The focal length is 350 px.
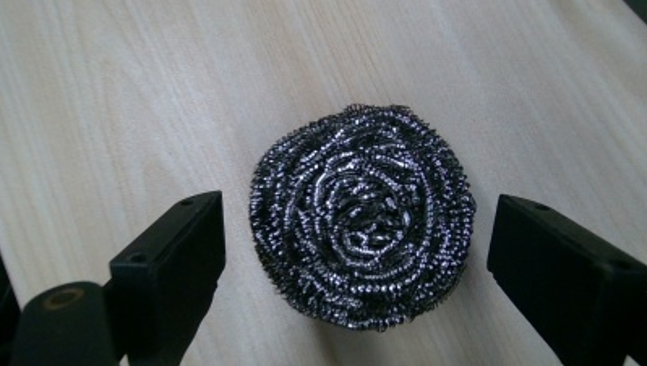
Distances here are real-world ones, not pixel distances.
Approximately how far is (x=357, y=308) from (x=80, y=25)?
0.479ft

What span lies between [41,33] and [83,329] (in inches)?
5.46

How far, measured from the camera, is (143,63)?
5.19 inches

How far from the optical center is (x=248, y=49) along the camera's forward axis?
12.8 centimetres

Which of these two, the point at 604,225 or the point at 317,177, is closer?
the point at 317,177

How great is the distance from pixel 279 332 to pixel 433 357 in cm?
5.3

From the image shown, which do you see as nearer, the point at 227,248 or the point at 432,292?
the point at 432,292

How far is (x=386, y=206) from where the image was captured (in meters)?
0.08

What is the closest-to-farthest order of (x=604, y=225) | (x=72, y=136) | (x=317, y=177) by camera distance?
(x=317, y=177)
(x=604, y=225)
(x=72, y=136)

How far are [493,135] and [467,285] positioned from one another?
0.168 ft

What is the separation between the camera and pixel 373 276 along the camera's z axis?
83mm

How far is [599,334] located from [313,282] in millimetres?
56

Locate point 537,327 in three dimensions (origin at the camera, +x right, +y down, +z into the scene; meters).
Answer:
(0.045, 0.031, 0.074)

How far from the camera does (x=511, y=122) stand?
0.12 metres

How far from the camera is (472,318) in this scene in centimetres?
11.7

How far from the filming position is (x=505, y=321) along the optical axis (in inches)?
4.54

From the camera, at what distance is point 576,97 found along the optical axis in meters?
0.12

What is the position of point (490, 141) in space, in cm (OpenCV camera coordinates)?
(5.6, -1.4, 11.8)

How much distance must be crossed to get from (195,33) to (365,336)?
125 mm

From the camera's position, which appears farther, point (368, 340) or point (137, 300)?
point (368, 340)

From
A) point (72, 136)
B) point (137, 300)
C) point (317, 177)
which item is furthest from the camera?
point (72, 136)

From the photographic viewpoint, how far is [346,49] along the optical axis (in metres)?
0.12

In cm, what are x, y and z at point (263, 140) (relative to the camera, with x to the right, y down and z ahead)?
(-2.1, -1.5, 12.6)
